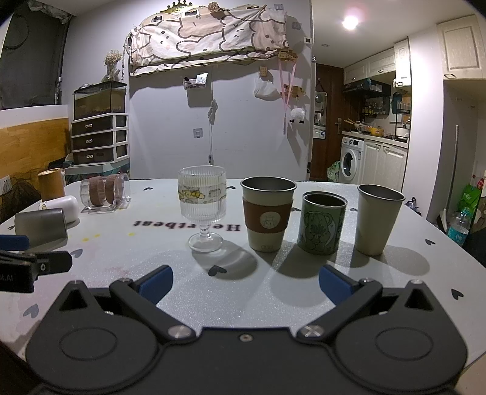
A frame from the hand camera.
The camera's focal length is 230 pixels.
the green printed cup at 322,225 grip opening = 2.7 inches
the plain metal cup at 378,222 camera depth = 12.1 inches
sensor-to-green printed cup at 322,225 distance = 12.8 inches
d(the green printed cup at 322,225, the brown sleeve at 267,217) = 3.4 inches
